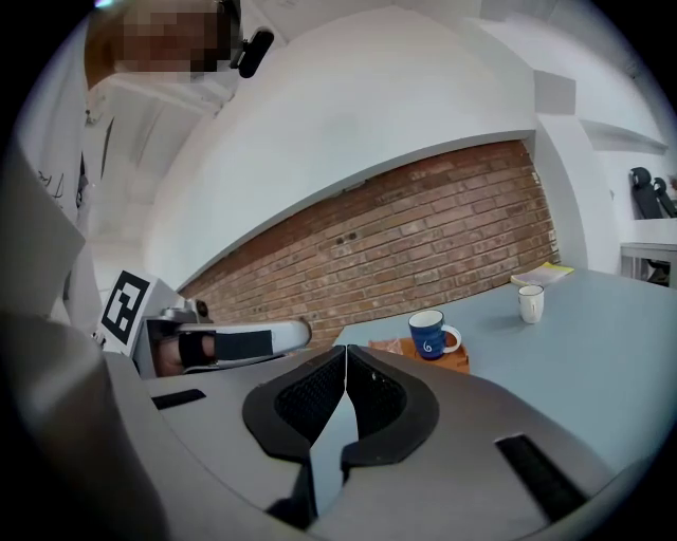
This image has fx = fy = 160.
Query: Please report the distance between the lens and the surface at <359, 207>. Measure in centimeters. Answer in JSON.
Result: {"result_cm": 73.9}
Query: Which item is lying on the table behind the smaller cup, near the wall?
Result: A yellow-edged booklet or sheaf of papers is lying behind the smaller cup.
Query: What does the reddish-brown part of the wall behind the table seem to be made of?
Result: Bricks
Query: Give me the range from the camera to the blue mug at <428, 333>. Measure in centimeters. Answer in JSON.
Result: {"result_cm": 27.7}
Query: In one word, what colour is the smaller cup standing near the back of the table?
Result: White
